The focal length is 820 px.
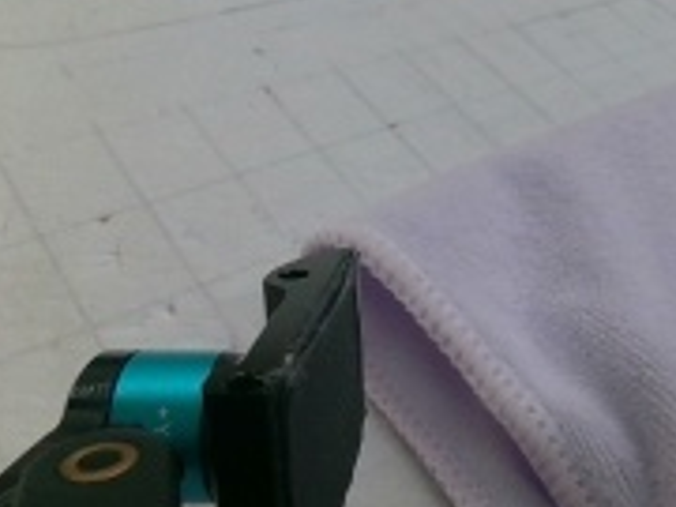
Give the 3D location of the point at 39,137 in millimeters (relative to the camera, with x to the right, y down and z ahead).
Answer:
(-60, -24, 179)

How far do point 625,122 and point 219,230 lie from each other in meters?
0.106

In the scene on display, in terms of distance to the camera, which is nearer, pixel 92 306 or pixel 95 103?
pixel 92 306

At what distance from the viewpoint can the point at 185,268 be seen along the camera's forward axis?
0.520ft

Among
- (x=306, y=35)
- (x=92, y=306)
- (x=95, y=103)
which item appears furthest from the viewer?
(x=306, y=35)

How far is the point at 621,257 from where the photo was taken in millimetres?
171

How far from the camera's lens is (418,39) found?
22.1cm

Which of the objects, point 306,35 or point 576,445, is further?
point 306,35

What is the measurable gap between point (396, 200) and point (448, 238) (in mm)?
15

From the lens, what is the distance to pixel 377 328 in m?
0.145

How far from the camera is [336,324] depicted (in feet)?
0.289

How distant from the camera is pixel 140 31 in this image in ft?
0.684

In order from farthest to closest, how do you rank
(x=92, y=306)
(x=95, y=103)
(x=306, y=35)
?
(x=306, y=35), (x=95, y=103), (x=92, y=306)

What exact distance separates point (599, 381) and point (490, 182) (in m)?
0.055

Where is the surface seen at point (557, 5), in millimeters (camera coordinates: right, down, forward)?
(68, -76, 244)

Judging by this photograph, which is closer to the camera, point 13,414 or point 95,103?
point 13,414

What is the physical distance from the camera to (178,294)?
0.154 m

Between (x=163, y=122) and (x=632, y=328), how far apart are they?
109mm

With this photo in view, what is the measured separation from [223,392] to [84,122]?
12.5 cm

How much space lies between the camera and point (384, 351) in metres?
0.140

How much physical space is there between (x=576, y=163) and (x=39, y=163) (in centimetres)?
11.5

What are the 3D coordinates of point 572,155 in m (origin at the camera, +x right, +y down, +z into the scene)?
(0.056, -0.023, 0.188)

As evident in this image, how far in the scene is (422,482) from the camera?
0.431 ft
